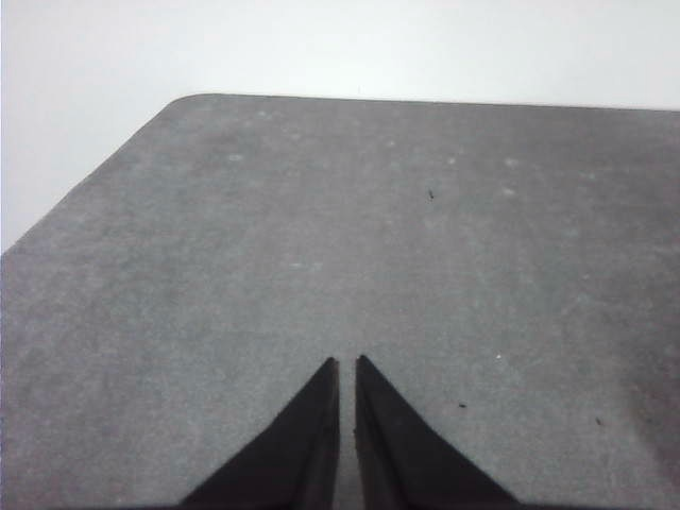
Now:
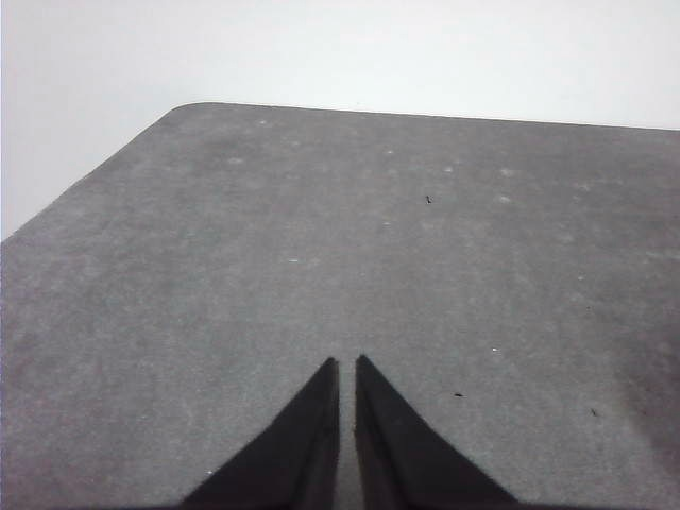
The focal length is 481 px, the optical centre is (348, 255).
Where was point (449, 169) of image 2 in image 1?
[452, 160]
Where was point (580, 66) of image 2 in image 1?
[587, 47]
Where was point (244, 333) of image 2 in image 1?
[248, 344]
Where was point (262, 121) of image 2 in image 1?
[262, 113]
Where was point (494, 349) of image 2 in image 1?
[498, 356]
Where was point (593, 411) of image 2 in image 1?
[598, 421]
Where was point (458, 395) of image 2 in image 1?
[462, 406]
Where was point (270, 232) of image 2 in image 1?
[272, 234]
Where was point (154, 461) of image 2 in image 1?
[162, 482]
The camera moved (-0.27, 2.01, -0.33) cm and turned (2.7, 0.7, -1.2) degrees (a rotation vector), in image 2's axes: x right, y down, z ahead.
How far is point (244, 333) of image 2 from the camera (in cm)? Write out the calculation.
Same point in image 1: (248, 344)
Lens distortion: small
Corrected for the turn = (248, 344) rotated by (-2.7, -0.7, 1.2) degrees = (239, 366)
Parallax in y = 366 − 333 = 33 px
Pixels from centre = 366 − 255 = 111 px
Depth = (focal length × move down − pixels from centre × move ahead) ÷ parallax = (481 × 2.01 − 111 × (-0.33)) ÷ 33 = (966.81 − (-36.63)) ÷ 33 = 1003.44 ÷ 33 = 30.4 cm
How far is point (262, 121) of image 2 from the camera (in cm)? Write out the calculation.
Same point in image 1: (262, 113)
Lens distortion: small
Corrected for the turn = (262, 113) rotated by (-2.7, -0.7, 1.2) degrees = (260, 135)
Parallax in y = 135 − 121 = 14 px
Pixels from centre = 135 − 255 = -120 px
Depth = (focal length × move down − pixels from centre × move ahead) ÷ parallax = (481 × 2.01 − (-120) × (-0.33)) ÷ 14 = (966.81 − 39.6) ÷ 14 = 927.21 ÷ 14 = 66.2 cm
